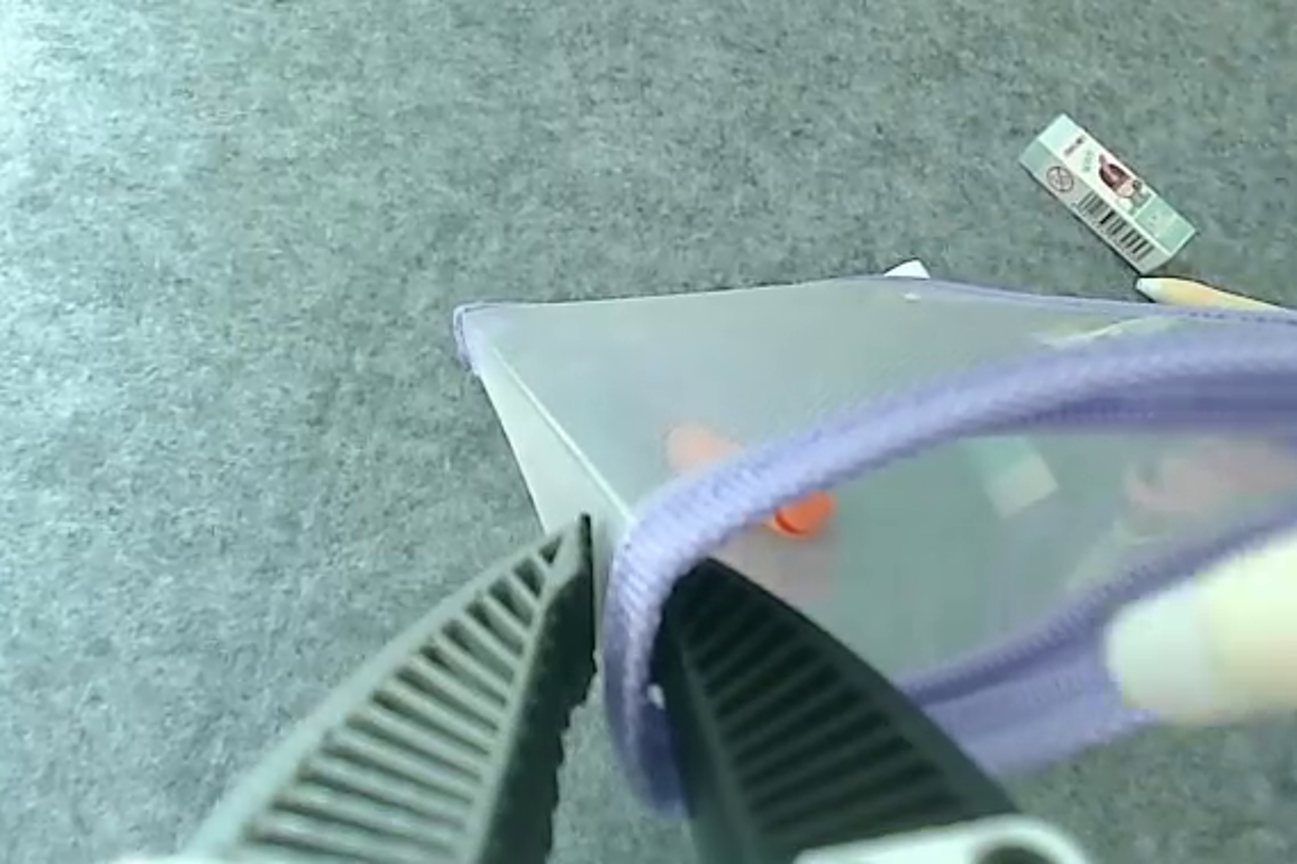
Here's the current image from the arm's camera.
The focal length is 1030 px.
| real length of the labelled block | 6.1 centimetres. |
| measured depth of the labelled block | 35.4 centimetres. |
